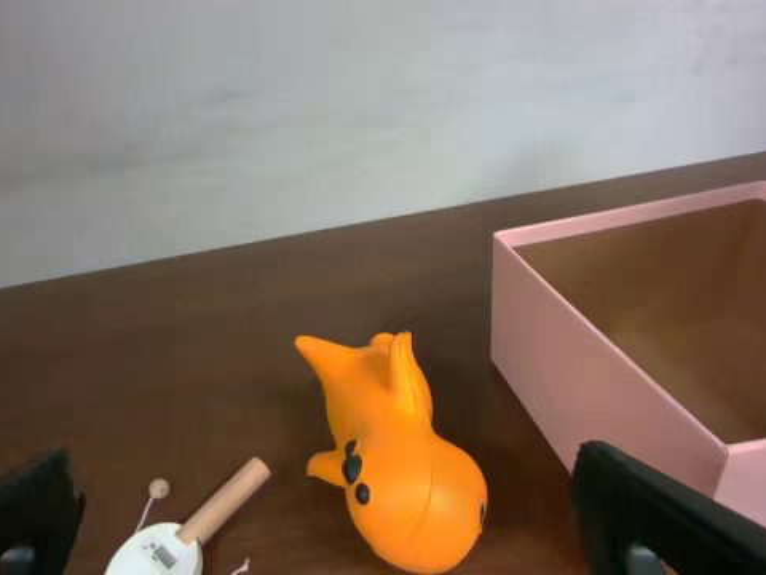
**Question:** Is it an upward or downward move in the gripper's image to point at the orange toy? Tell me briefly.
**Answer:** Down, in the image.

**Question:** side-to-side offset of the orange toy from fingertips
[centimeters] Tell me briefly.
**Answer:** Maybe 3.5cm right.

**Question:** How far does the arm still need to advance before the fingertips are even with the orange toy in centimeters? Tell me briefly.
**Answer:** Roughly 9.3cm ahead of the tips.

